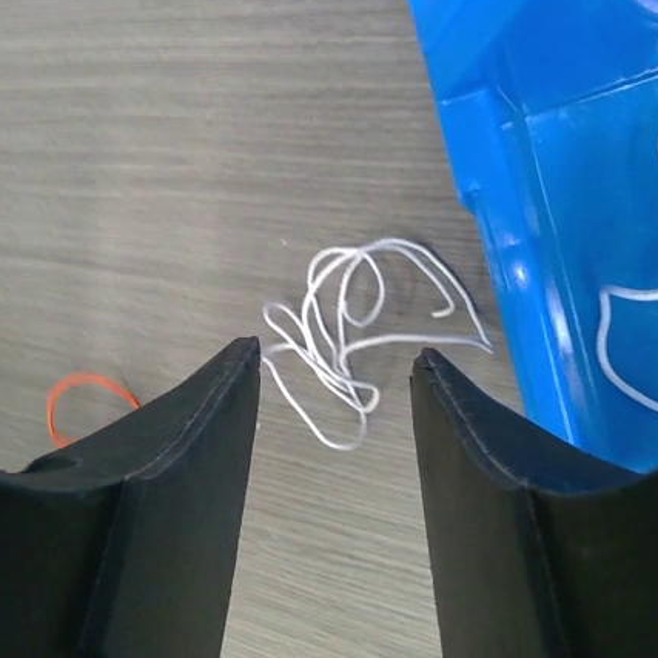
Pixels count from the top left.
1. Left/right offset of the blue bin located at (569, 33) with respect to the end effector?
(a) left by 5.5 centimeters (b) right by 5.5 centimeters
b
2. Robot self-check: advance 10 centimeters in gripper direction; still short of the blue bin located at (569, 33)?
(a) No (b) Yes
a
